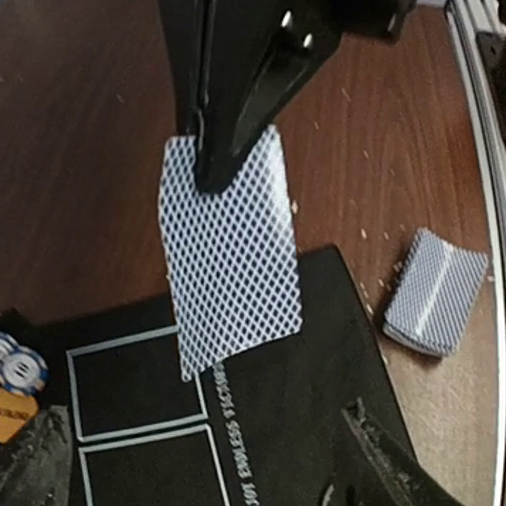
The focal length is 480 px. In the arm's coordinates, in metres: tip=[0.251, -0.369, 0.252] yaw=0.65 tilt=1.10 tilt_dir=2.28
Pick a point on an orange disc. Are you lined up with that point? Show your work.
Orange disc: pixel (7, 411)
Going straight down, the gripper lands at: (244, 485)
Offset right in the image: about -0.178 m
Offset up in the image: about 0.046 m
Image right, in the arm's axes = (cos(yaw), sin(yaw)) = (cos(0.65), sin(0.65)) = (0.796, 0.605)
Image up, in the arm's axes = (-sin(yaw), cos(yaw)) = (-0.605, 0.796)
Move = offset right * image right + offset up * image up = -0.178 * (0.796, 0.605) + 0.046 * (-0.605, 0.796) = (-0.170, -0.071) m
New position = tip + move = (0.251, -0.369) + (-0.170, -0.071) = (0.081, -0.440) m
Distance to move = sqrt((-0.170)^2 + (-0.071)^2) = 0.184 m
Lined up (within 0.02 m)? 0.184 >= 0.02, so no
